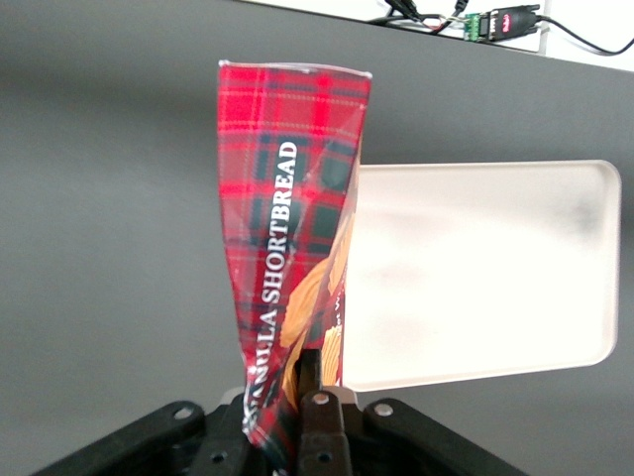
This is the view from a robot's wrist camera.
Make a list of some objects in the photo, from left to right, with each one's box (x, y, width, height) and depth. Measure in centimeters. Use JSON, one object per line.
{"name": "white rectangular tray", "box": [343, 161, 277, 230], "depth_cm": 47.8}
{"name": "green circuit board", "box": [464, 14, 17, 28], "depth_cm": 47.0}

